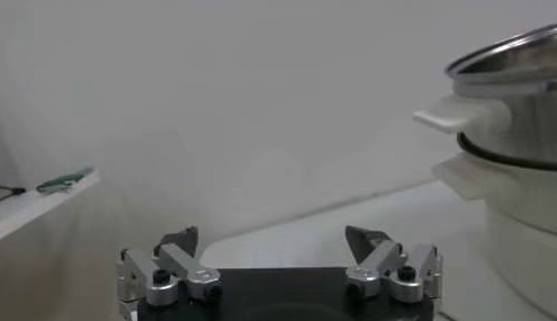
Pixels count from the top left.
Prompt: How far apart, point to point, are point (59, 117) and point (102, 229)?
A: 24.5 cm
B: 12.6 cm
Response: A: 24.5 cm

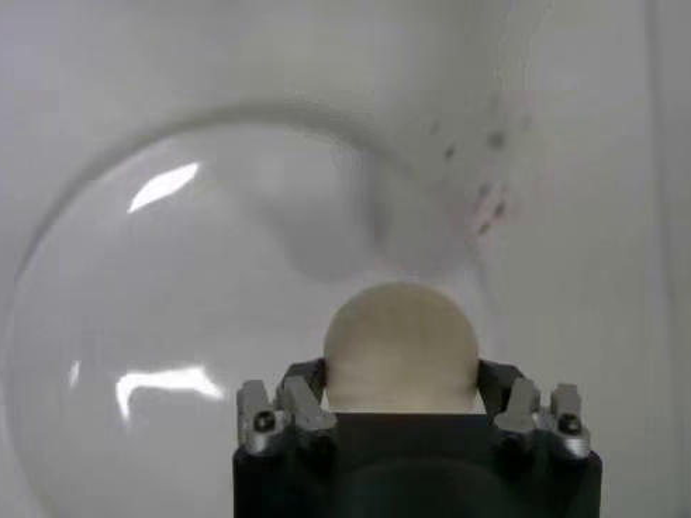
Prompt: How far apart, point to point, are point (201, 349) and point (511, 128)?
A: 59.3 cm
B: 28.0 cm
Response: B: 28.0 cm

